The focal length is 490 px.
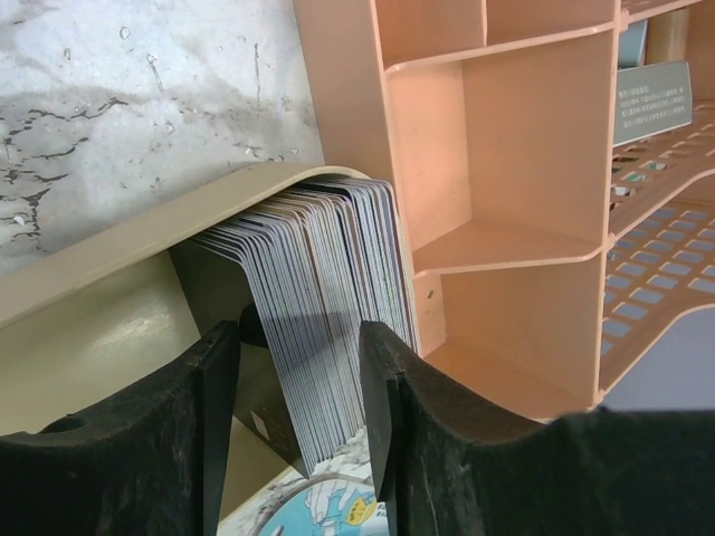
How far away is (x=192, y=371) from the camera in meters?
0.098

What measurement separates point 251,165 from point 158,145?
3.7 centimetres

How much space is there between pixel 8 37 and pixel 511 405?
244 millimetres

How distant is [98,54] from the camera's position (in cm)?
14.3

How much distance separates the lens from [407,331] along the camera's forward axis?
0.564 feet

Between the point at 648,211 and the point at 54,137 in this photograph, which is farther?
the point at 648,211

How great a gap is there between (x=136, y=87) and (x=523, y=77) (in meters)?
0.144

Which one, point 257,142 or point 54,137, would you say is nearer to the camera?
point 54,137

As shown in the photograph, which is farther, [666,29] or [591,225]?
[666,29]

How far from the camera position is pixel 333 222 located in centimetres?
14.2

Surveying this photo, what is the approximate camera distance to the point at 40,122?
137 mm

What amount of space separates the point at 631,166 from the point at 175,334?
0.799 feet

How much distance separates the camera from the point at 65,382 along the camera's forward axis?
0.511 ft

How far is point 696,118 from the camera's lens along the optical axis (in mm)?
332

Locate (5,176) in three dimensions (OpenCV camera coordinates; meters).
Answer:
(-0.104, -0.027, 0.134)

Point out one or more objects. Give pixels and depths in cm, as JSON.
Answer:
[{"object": "credit cards", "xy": [326, 279], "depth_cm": 14.5}, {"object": "tan oval tray", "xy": [13, 290], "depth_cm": 12.1}]

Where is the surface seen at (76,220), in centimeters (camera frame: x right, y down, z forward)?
(-9.1, -1.5, 14.9)

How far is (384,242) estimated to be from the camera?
156mm
